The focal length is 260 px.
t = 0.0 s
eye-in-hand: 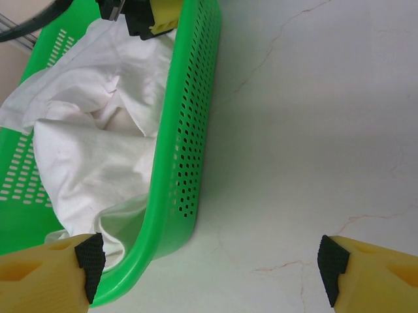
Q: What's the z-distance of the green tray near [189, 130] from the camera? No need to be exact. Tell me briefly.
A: 209 mm or so.
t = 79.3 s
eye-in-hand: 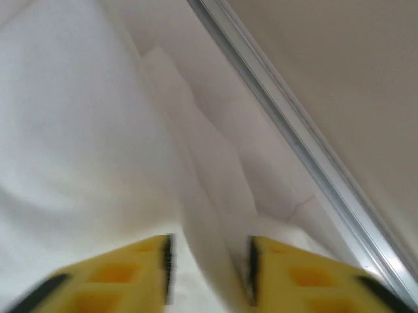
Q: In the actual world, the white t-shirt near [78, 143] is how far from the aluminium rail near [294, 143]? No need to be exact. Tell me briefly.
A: Around 117 mm, point to point.
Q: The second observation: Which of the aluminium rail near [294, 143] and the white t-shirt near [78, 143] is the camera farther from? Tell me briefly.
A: The aluminium rail is deeper.
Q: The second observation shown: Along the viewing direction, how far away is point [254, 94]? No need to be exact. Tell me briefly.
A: The camera is 150 mm from point [254, 94].
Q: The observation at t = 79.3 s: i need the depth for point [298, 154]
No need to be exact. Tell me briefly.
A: Estimated at 150 mm.
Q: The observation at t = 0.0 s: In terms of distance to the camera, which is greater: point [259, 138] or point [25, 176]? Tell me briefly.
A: Farther: point [25, 176]
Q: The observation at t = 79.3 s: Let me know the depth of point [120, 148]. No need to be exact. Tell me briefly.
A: About 129 mm from the camera.
